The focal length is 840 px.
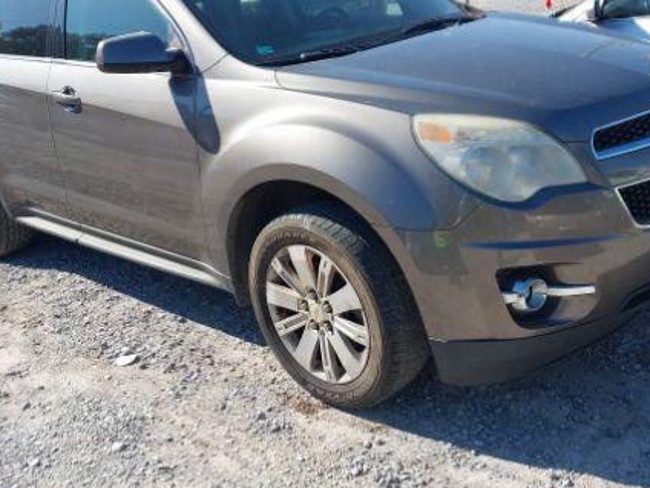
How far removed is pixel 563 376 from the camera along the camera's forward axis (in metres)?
3.37

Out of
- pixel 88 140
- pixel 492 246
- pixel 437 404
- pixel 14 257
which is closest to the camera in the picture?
pixel 492 246

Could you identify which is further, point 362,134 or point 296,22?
point 296,22

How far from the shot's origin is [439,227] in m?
2.71

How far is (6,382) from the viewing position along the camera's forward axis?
3.94 metres

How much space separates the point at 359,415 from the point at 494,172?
1.16 m

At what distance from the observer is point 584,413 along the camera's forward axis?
312 cm

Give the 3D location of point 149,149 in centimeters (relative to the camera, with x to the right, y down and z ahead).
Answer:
(-77, -41, 364)

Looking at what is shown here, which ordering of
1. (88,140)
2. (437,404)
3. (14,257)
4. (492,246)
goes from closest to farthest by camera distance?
(492,246) → (437,404) → (88,140) → (14,257)

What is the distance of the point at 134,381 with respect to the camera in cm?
378

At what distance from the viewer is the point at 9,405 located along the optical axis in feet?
12.2

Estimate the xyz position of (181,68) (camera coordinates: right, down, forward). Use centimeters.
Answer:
(-59, -72, 342)

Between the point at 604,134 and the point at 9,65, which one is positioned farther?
the point at 9,65

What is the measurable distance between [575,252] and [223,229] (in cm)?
143

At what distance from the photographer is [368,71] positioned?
3.10 metres

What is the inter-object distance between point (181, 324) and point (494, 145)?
6.97 ft

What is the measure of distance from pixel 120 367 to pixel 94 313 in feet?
2.37

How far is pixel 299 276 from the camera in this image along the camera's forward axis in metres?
3.20

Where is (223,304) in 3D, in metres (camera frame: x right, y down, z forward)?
(-0.54, 0.32, 4.42)

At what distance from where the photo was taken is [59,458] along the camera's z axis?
329cm

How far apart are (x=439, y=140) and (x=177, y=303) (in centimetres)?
222

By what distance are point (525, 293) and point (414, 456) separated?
738 millimetres

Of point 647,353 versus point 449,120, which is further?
point 647,353
